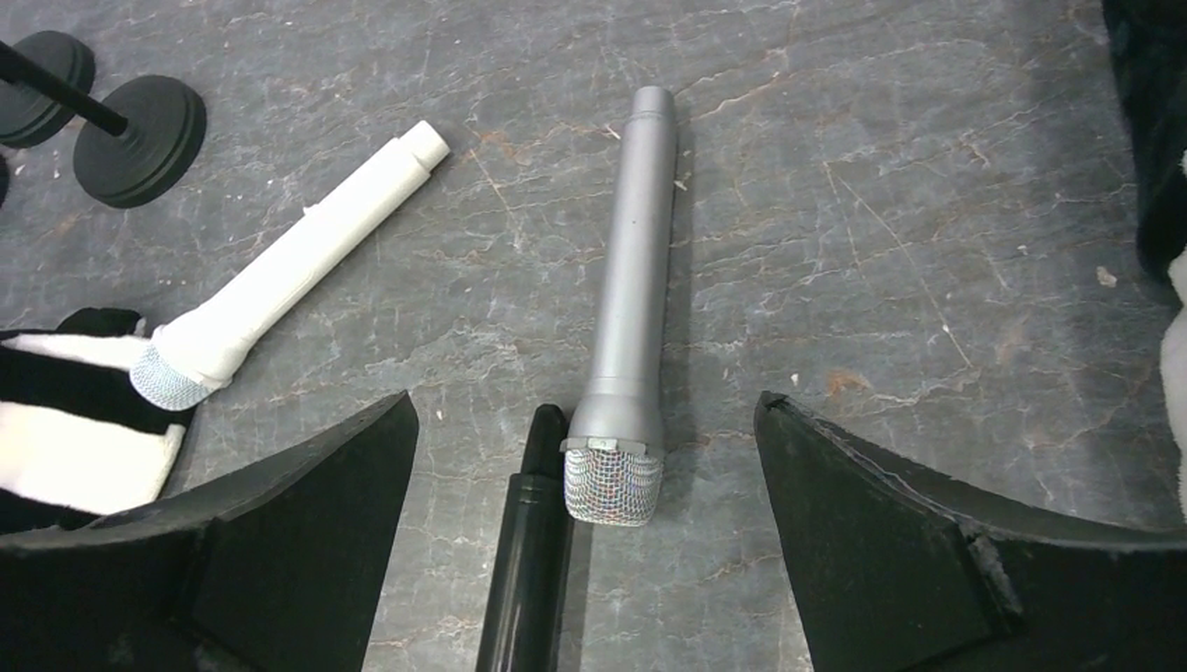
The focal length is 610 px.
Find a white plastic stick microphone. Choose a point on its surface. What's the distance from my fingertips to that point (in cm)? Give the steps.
Where the fingertips would meet: pixel (584, 406), depth: about 15.0 cm
White plastic stick microphone: pixel (199, 346), depth: about 34.9 cm
Forward = object depth - fingertip depth = 34.9 - 15.0 = 19.9 cm
Right of the fingertips: about -22.6 cm
Down from the fingertips: about -1.2 cm
Distance = sqrt(forward^2 + right^2 + down^2) = sqrt(19.9^2 + (-22.6)^2 + (-1.2)^2) = 30.1 cm
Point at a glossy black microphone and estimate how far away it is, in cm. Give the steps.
Location: (525, 602)
Opposite edges: (500, 535), (570, 548)
Size in pixels = sqrt((570 - 500)^2 + (548 - 535)^2) = 71 px
Physical size: about 3.3 cm
Distance = focal length * physical size / size in pixels = 610 * 3.3 / 71 = 28.4 cm
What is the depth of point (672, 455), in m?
0.298
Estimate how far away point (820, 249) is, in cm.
30.9
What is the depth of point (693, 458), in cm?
29.5
